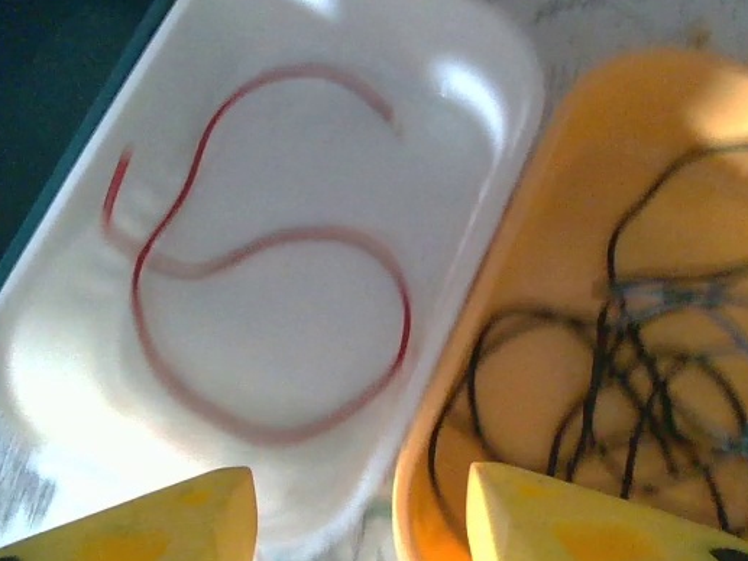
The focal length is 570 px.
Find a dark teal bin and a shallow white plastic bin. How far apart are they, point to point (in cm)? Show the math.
Dark teal bin: at (19, 28), depth ≈ 31.5 cm
Shallow white plastic bin: at (279, 336), depth ≈ 27.4 cm
Difference across the image ≈ 22.8 cm
Depth difference = 31.5 − 27.4 = 4.1 cm
Total distance = √(difference across the image² + depth difference²) = √(22.8² + 4.1²) = 23.2 cm
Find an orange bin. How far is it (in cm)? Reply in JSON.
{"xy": [651, 104], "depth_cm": 25.3}
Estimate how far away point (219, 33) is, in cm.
26.4
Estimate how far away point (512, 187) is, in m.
0.220
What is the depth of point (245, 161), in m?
0.292
